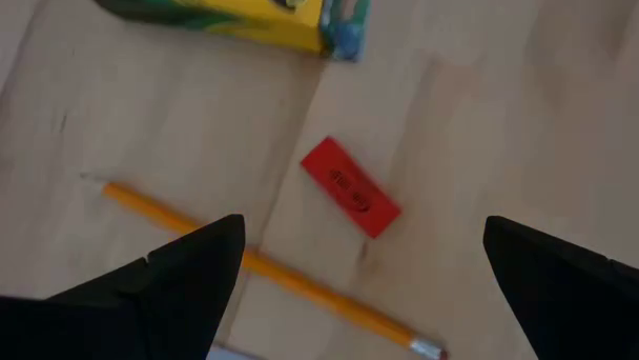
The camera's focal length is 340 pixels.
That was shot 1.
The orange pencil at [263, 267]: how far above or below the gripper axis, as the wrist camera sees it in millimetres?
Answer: down by 38
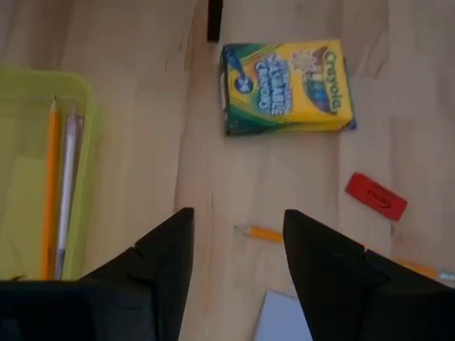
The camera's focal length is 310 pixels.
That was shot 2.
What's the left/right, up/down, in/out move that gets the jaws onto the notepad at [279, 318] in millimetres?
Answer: right by 39, then down by 133, then forward by 89
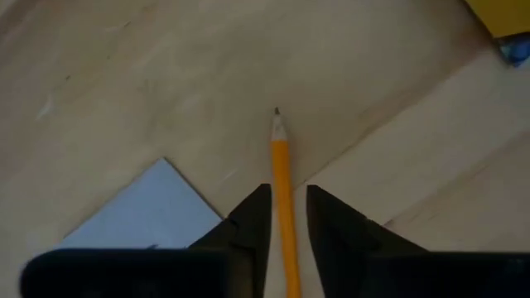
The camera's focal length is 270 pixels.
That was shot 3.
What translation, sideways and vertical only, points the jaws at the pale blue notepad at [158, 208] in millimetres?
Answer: left by 63, then down by 15
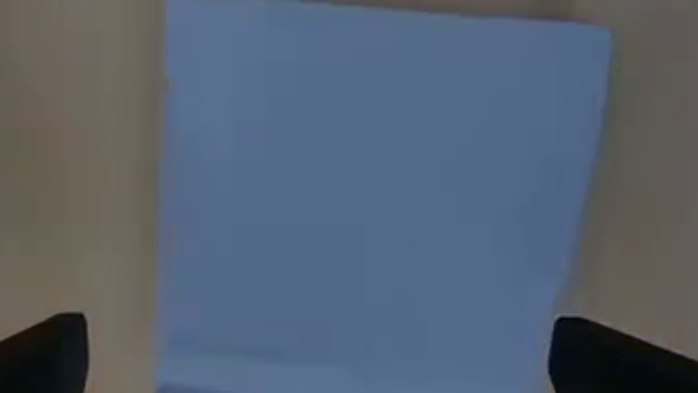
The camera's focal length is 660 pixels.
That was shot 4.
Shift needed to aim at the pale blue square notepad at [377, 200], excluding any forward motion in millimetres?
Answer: right by 11, then up by 19
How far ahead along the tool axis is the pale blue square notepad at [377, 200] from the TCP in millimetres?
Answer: 26
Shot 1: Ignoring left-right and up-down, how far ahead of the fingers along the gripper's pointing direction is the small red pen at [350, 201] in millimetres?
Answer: 47
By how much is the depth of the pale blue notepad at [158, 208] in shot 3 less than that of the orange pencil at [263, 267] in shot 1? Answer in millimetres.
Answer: 25
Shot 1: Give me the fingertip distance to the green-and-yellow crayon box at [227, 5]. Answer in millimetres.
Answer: 106
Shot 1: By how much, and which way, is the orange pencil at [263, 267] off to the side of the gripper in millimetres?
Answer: left by 45
